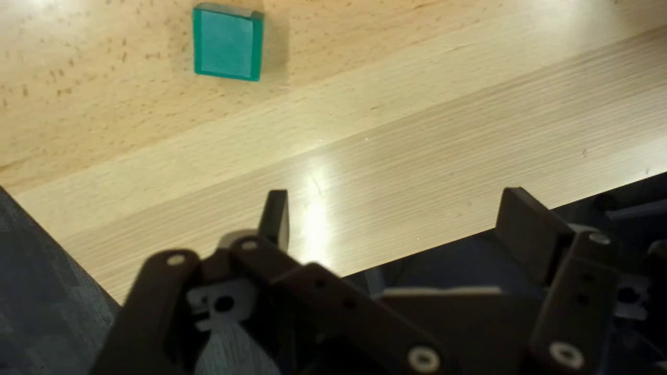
What is the depth value of the surface at <173, 46> (cm)? Roughly is fine. Reply in plain English.

In camera coordinates, the surface at <173, 46> has a depth of 22 centimetres.

The surface at <139, 260> — depth (cm)? Roughly is fine. Reply in plain English.

From the viewpoint of this photo, the surface at <139, 260> is 29 centimetres away.

how far away is the surface at <575, 98> from the camera in this shot
Answer in cm. Roughly is fine. Reply in plain English.

The surface at <575, 98> sits 26 centimetres from the camera.

Distance of the surface at <496, 52> from the lens (cm)? Roughly is fine. Reply in plain English.

The range from the camera to the surface at <496, 52> is 24 centimetres.

Estimate the distance from the camera to the surface at <388, 83>. Answer in cm. Roughly is fine. Reply in plain English.

The camera's distance to the surface at <388, 83> comes out to 24 centimetres.

What's nearer the camera in this picture, the surface at <76, 286> or the surface at <597, 16>? Reply in plain English.

Between the surface at <76, 286> and the surface at <597, 16>, the one closer to the camera is the surface at <597, 16>.

The surface at <76, 286> and the surface at <597, 16>: distance (cm)? Roughly is fine. Reply in plain English.

Measured point to point, the surface at <76, 286> and the surface at <597, 16> are 171 centimetres apart.

